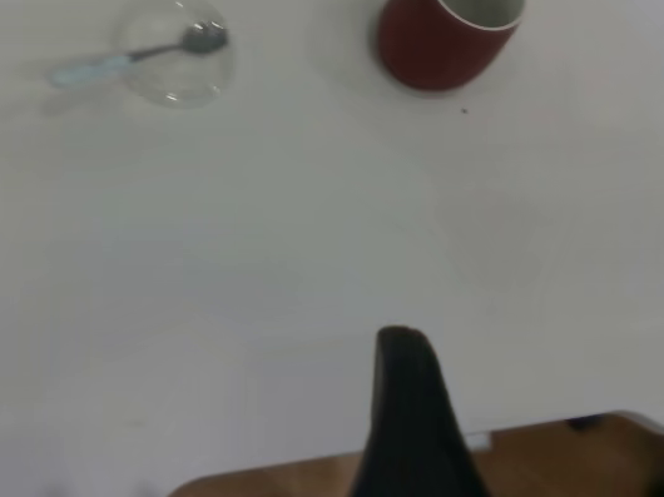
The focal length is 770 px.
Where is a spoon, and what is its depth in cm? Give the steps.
Pixel: (203, 39)
Opposite edges: (48, 77), (227, 32)
Size in the image = √((227 - 48)² + (77 - 32)²) = 185 px
Actual size ≈ 13.3 cm
Depth = focal length × actual size / size in the image = 770 × 13.3 / 185 = 55.4 cm
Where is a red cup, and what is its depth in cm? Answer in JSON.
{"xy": [434, 51], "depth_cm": 54.3}
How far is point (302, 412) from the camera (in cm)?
48.1
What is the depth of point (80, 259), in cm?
47.7
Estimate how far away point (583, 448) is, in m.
0.527
